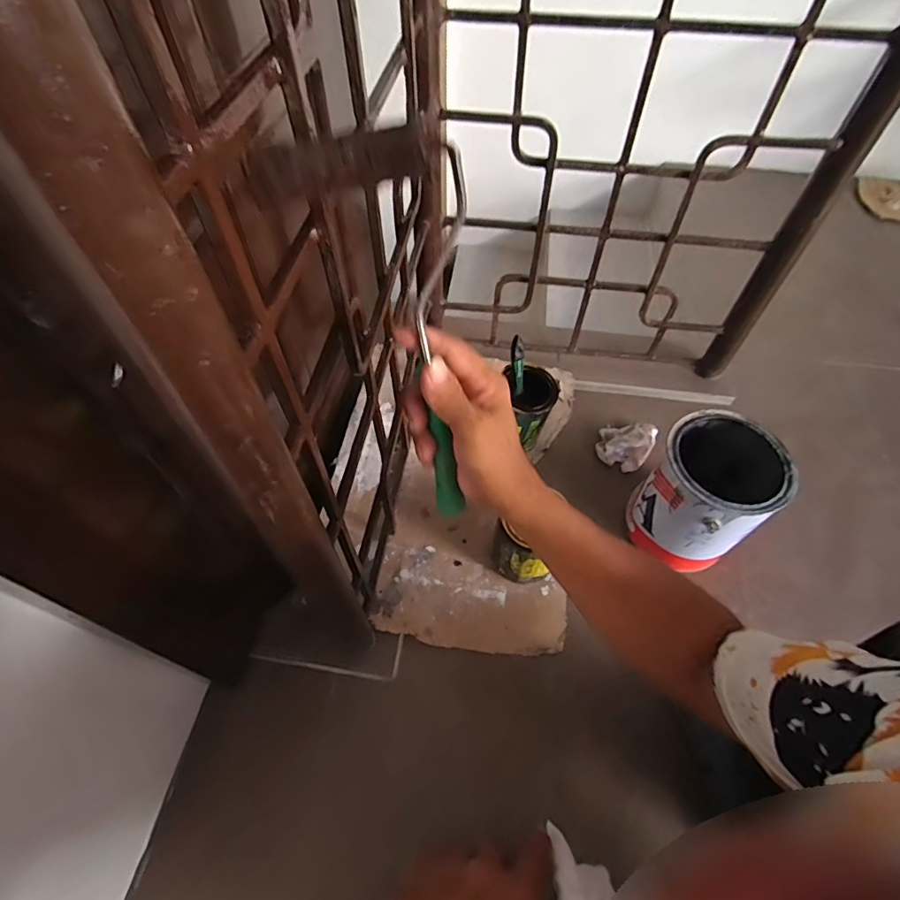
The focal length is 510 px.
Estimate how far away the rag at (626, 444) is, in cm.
90.3
